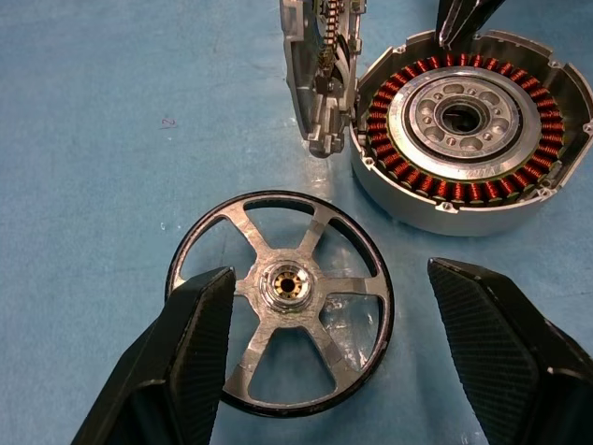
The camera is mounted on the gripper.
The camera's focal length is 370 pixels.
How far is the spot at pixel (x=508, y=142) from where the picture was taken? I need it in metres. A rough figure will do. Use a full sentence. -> In camera coordinates, the spot at pixel (x=508, y=142) has a depth of 0.14 m.
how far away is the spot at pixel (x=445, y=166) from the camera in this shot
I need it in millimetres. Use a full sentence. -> Looking through the camera, the spot at pixel (x=445, y=166) is about 143 mm away.
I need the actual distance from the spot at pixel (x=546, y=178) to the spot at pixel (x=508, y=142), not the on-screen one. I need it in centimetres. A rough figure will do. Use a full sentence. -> The actual distance between the spot at pixel (x=546, y=178) and the spot at pixel (x=508, y=142) is close to 2 cm.
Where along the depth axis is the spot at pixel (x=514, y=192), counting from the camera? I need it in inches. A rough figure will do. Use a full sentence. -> The distance from the camera to the spot at pixel (x=514, y=192) is 5 in.
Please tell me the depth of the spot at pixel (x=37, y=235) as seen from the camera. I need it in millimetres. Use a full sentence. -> The spot at pixel (x=37, y=235) appears at a camera distance of 186 mm.
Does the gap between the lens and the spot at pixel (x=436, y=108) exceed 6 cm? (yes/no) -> yes
